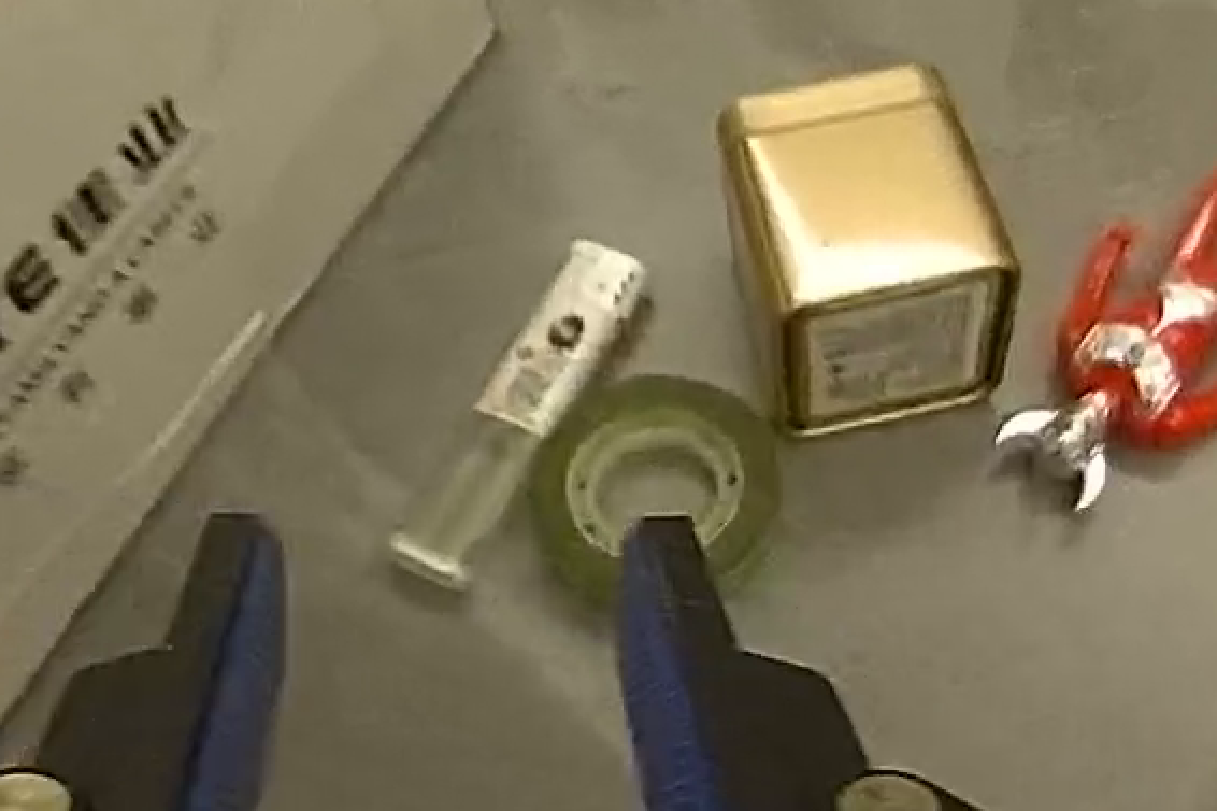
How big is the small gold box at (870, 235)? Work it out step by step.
True size ~ 6.5 cm
Edges: (836, 80), (910, 411)
Size in pixels = sqrt((910 - 836)**2 + (411 - 80)**2) = 339 px
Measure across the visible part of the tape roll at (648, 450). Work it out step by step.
True size ~ 4.9 cm
Edges: (529, 508), (778, 457)
Size in pixels = sqrt((778 - 529)**2 + (508 - 457)**2) = 254 px
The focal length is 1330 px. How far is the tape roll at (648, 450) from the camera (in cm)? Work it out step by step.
Distance from the camera = focal length * true size / size in pixels = 1330 * 4.9 / 254 = 25.7 cm
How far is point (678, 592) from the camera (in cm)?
10.6
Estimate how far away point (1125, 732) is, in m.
0.199
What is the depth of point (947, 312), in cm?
22.5
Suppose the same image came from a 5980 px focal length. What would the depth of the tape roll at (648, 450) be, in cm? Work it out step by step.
Distance from the camera = focal length * true size / size in pixels = 5980 * 4.9 / 254 = 115.4 cm
